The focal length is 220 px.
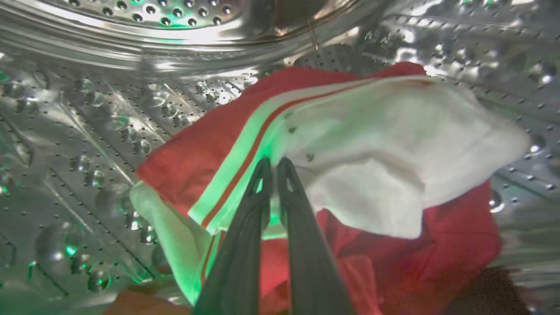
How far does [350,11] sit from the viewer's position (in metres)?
0.245

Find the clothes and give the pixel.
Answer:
(376, 144)
